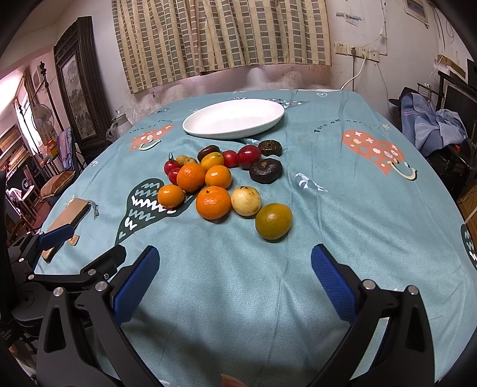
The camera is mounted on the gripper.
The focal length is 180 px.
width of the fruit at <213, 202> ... 1.7in
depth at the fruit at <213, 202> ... 8.3in
